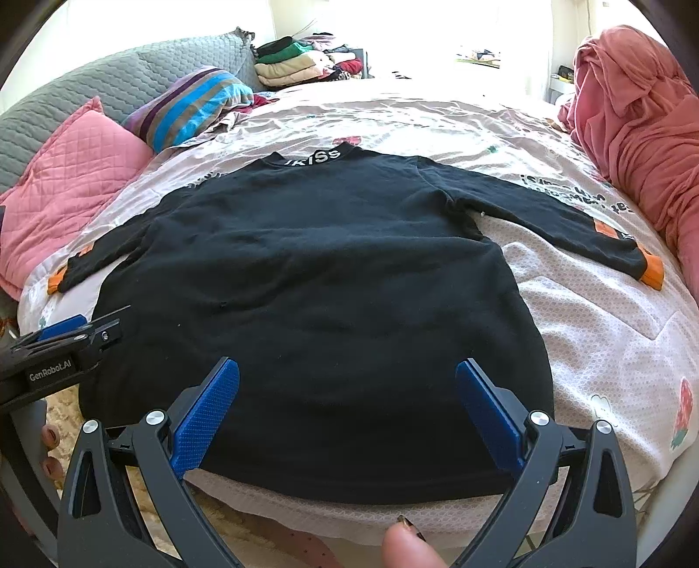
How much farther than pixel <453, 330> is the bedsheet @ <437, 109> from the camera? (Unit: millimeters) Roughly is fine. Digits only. 441
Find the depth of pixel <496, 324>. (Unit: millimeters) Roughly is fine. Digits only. 157
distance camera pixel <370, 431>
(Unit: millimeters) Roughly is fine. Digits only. 136
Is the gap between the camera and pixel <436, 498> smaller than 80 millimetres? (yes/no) no
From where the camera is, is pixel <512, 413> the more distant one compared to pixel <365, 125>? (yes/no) no
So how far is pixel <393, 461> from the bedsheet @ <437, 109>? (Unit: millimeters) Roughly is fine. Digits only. 797
